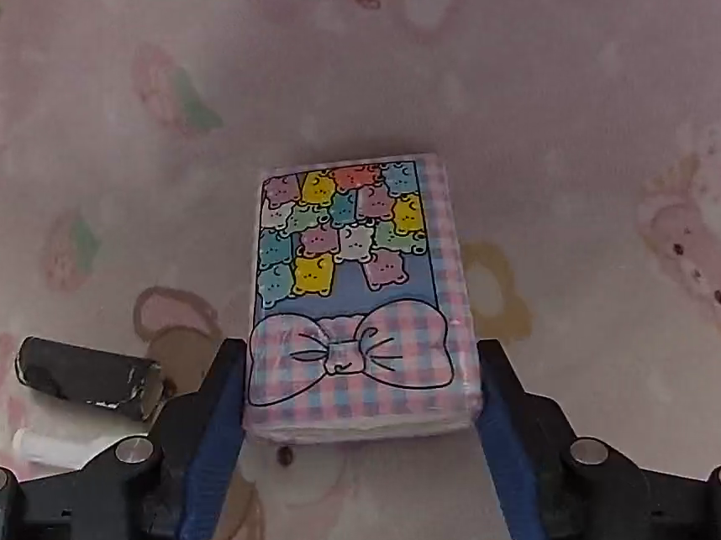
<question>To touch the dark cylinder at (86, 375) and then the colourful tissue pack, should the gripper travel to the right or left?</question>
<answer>Right</answer>
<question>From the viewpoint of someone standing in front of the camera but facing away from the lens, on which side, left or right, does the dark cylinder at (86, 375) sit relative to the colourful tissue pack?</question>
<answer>Left</answer>
